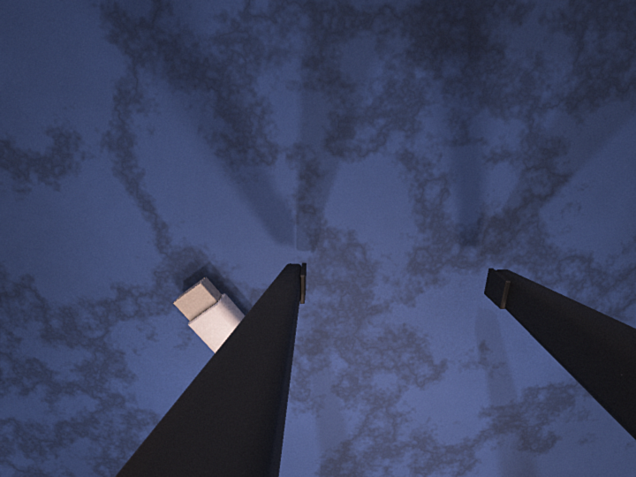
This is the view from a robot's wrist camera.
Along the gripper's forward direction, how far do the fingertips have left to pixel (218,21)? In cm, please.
1.9
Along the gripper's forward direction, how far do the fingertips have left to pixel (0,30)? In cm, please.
1.8
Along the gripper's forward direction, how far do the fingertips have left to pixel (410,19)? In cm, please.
2.0
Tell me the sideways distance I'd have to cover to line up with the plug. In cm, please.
left: 8.2
